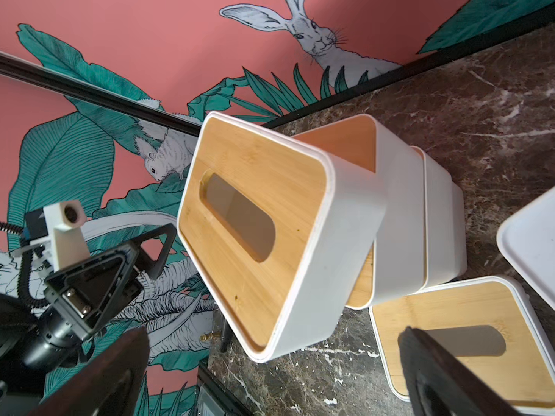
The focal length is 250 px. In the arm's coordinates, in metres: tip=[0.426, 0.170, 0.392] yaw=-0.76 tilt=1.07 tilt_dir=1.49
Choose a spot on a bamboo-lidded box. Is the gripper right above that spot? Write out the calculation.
Bamboo-lidded box: pixel (280, 210)
Going straight down, the gripper lands at: (479, 298)
Error right in the picture ~ -0.028 m
Error up in the picture ~ 0.056 m
Picture right, in the arm's axes = (cos(yaw), sin(yaw)) = (cos(-0.76), sin(-0.76)) = (0.725, -0.689)
Picture up, in the arm's axes = (-sin(yaw), cos(yaw)) = (0.689, 0.725)
Move = error right * picture right + error up * picture up = -0.028 * (0.725, -0.689) + 0.056 * (0.689, 0.725) = (0.018, 0.060) m
New position = tip + move = (0.426, 0.170) + (0.018, 0.060) = (0.444, 0.230) m
Length of the move = sqrt(0.018**2 + 0.060**2) = 0.063 m
Lined up (within 0.02 m)? 0.063 >= 0.02, so no
